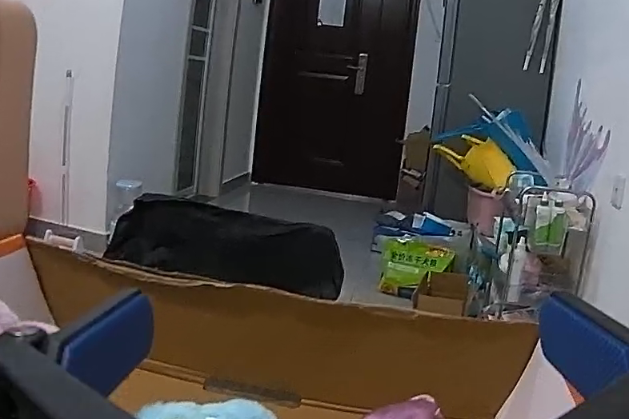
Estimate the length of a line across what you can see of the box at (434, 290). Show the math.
True size ≈ 18.4 cm
Endpoints: (416, 288), (467, 295)
Apparent size = √((467 − 416)² + (295 − 288)²) = 51 px
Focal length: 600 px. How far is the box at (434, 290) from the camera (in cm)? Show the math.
Distance = focal length × true size / apparent size = 600 × 18.4 / 51 = 216.5 cm
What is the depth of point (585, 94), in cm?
211.1
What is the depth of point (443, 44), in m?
2.811
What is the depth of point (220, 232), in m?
1.178
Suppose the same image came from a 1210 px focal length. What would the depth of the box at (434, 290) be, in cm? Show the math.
Distance = focal length × true size / apparent size = 1210 × 18.4 / 51 = 436.5 cm
